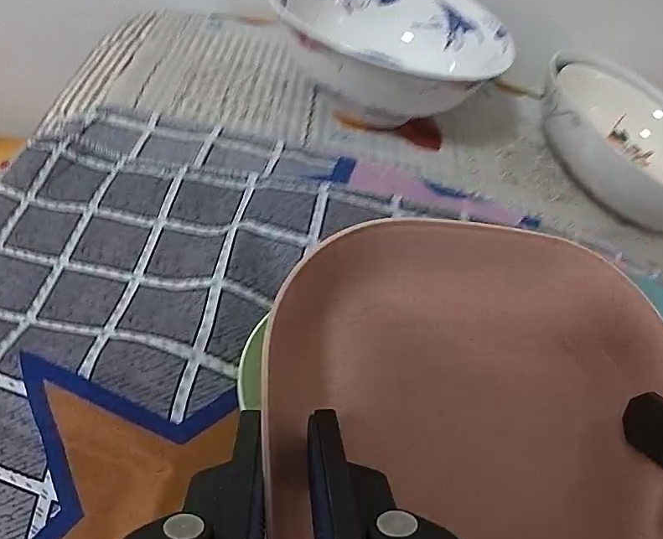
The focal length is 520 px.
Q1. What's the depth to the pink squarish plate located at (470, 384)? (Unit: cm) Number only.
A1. 15.5

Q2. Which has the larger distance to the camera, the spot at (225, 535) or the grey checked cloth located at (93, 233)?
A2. grey checked cloth located at (93, 233)

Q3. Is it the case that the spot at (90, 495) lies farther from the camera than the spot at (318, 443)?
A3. yes

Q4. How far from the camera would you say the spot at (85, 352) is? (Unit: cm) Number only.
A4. 20.1

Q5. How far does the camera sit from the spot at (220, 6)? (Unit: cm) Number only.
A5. 42.5

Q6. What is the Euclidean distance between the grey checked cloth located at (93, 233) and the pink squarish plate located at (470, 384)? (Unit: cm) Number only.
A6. 20.5

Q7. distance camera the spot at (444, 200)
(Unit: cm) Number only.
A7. 31.6

